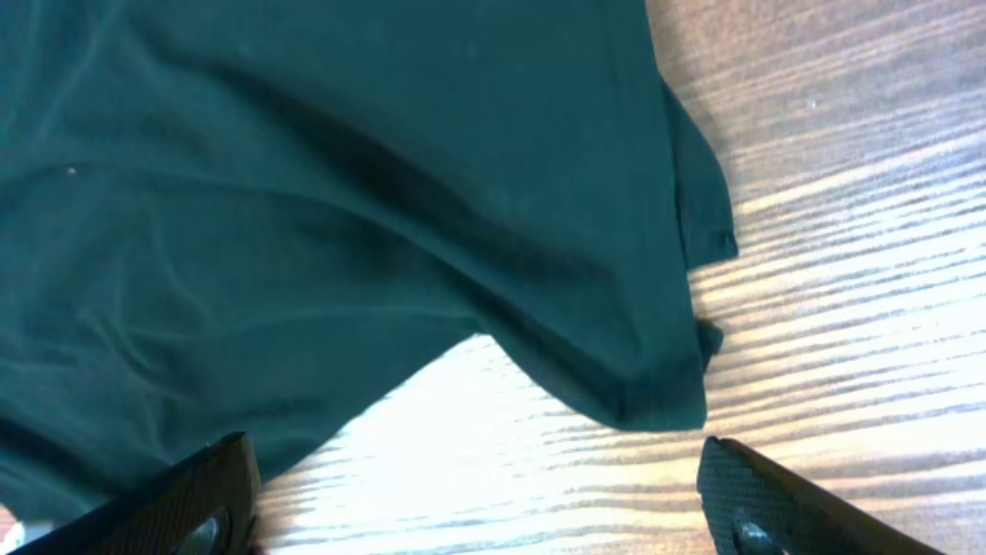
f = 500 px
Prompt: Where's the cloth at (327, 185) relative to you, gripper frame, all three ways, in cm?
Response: 7.4 cm left, 1.4 cm up and 15.1 cm forward

